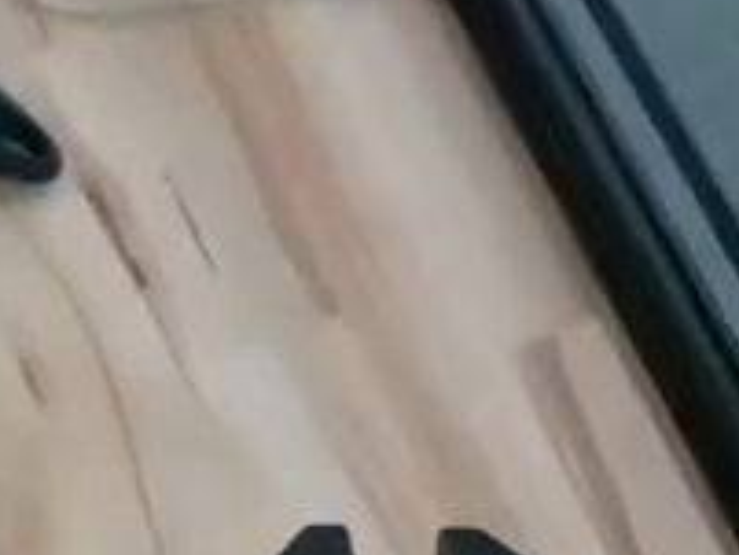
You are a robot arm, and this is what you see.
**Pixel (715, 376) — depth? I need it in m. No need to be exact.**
about 0.35 m

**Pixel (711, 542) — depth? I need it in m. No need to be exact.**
about 0.35 m

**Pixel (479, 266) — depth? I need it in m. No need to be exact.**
about 0.34 m

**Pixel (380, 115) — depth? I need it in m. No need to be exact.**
about 0.35 m

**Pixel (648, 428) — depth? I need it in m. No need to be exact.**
about 0.35 m

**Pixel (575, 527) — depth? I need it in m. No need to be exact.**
about 0.32 m

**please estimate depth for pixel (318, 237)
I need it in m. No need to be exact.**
about 0.31 m

